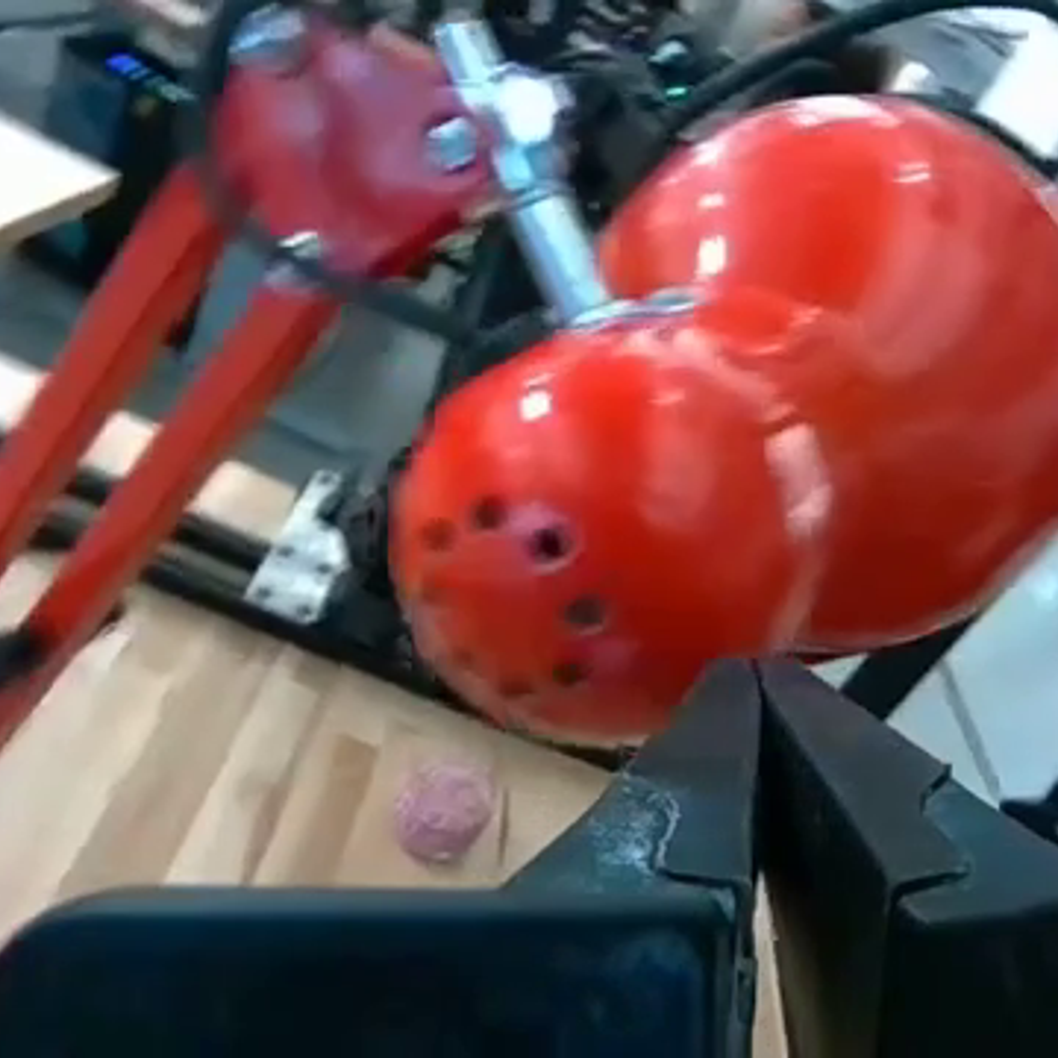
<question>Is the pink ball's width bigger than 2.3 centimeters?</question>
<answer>Yep.</answer>
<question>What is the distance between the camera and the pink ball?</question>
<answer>About 59.3 centimeters.</answer>
